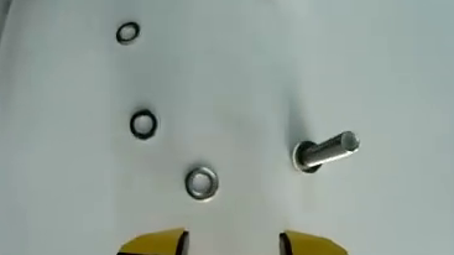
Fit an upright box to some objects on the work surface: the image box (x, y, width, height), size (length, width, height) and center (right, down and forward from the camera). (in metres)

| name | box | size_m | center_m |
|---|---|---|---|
| silver metal bolt | [292, 131, 68, 42] | [0.016, 0.012, 0.061] | [0.046, 0.011, 0.122] |

